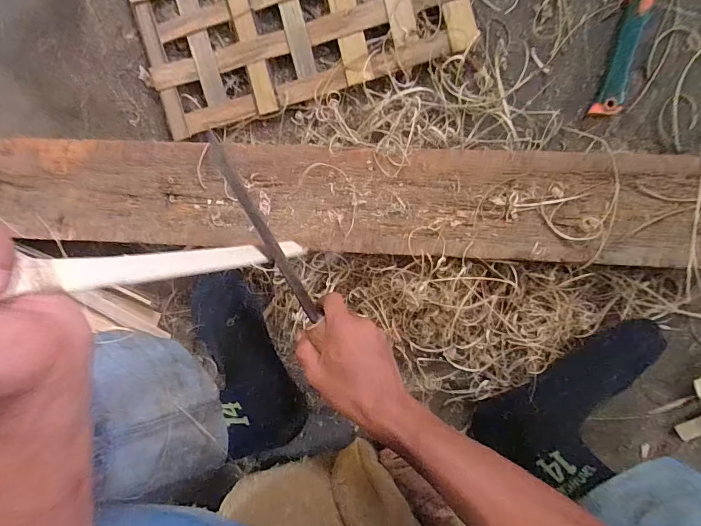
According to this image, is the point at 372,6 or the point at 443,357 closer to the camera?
the point at 372,6

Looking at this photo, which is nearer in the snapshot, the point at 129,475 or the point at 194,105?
the point at 129,475

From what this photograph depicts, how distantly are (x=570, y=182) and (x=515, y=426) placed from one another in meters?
0.377

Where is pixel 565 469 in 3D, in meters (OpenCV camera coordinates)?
(0.205, 0.198, 0.389)

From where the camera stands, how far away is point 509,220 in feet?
1.365

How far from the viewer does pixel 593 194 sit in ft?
1.341

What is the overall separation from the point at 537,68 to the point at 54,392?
50.1 cm

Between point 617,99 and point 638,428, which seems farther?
point 638,428

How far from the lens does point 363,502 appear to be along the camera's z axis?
1.255 ft

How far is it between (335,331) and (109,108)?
0.380 m

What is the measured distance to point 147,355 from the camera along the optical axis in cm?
34.1

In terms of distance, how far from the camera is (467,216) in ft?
1.373

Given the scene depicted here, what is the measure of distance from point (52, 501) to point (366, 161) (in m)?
0.357

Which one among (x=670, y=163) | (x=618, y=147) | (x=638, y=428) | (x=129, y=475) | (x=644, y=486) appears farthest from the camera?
(x=638, y=428)

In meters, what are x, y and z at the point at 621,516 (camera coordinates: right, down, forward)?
(0.226, 0.212, 0.340)

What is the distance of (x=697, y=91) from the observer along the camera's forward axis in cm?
42.4

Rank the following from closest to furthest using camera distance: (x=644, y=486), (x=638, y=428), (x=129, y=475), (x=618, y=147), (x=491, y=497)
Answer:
(x=491, y=497)
(x=129, y=475)
(x=644, y=486)
(x=618, y=147)
(x=638, y=428)

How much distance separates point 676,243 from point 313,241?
1.188ft

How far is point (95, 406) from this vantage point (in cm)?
29.6

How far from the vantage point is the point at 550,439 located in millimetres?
552

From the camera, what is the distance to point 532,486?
28.0 centimetres

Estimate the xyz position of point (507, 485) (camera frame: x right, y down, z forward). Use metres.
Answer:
(0.108, 0.154, 0.280)

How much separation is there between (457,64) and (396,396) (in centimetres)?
34.3
